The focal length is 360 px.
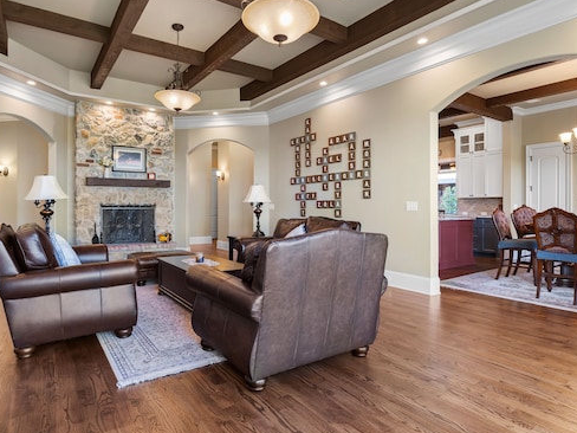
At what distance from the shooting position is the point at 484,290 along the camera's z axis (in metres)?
4.79

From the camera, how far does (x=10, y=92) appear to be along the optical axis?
530cm

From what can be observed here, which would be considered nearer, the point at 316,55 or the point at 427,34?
the point at 427,34

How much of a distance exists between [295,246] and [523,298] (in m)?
3.69

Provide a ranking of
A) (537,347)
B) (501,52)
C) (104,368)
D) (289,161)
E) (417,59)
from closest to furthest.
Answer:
(104,368)
(537,347)
(501,52)
(417,59)
(289,161)

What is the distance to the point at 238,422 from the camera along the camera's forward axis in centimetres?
181

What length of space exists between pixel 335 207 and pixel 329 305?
3757 millimetres

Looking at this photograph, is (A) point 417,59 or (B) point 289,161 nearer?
(A) point 417,59

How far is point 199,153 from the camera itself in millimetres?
9914

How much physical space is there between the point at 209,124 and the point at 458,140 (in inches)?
225

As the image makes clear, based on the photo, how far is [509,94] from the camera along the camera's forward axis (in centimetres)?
672

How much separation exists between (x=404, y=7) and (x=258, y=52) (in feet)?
7.36

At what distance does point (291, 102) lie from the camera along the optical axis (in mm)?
6668

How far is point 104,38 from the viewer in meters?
4.53

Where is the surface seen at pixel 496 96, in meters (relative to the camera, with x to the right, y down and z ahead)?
(3.85, -2.24, 6.85)

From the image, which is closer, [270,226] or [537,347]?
[537,347]

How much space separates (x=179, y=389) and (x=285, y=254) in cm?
104

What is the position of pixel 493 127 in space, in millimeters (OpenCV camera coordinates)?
(4309, -1891, 7766)

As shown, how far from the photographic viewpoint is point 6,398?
6.45 feet

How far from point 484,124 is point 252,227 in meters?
5.62

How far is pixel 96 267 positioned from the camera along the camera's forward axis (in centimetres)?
268

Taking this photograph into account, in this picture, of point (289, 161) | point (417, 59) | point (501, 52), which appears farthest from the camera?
point (289, 161)

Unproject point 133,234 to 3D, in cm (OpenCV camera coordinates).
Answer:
(-316, 37, 711)
